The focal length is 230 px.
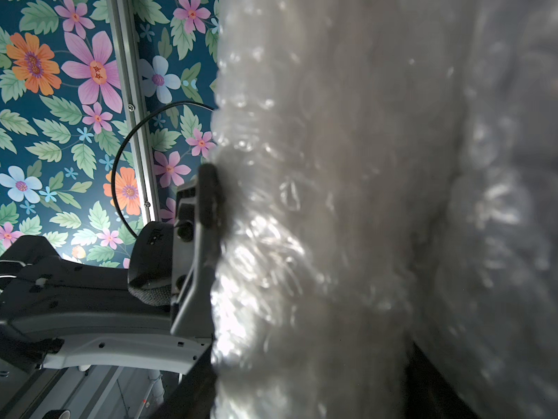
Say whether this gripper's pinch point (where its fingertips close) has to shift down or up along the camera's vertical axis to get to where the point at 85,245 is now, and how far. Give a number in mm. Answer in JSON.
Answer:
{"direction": "down", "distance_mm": 47}

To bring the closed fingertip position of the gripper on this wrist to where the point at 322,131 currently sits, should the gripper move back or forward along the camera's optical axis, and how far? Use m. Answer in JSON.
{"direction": "back", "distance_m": 0.042}

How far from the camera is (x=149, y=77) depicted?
22.41 inches

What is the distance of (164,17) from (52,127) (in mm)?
362

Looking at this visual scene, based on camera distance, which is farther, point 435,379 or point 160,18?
point 160,18

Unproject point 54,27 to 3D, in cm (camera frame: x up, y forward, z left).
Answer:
(34.9, 52.9, 45.9)

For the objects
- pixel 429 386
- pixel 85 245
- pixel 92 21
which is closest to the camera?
pixel 429 386

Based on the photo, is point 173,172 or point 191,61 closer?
point 191,61

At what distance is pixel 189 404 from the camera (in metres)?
0.070

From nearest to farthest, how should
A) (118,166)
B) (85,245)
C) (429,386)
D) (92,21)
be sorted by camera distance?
1. (429,386)
2. (92,21)
3. (118,166)
4. (85,245)

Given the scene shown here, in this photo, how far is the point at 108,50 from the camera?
54.4 centimetres

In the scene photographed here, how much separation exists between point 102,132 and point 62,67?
13.5 cm

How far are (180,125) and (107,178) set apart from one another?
236 millimetres

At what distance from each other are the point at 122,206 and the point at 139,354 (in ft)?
1.573

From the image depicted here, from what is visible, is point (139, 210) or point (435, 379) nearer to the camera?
point (435, 379)

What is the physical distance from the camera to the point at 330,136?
54mm

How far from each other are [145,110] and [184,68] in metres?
0.134

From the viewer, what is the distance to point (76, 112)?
0.596 metres

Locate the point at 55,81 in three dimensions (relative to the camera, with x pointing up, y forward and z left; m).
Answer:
(0.264, 0.570, 0.490)

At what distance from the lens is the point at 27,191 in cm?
66.7

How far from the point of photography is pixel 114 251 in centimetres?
74.4

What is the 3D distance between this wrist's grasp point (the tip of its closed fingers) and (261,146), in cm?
7.5

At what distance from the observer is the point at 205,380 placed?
77mm

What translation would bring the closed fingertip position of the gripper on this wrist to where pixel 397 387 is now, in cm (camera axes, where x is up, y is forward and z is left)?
(-0.2, -2.6, -2.5)

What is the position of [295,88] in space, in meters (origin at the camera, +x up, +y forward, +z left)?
(0.027, 0.055, -0.004)

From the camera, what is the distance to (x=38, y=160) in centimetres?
63.8

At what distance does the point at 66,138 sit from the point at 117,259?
33.0cm
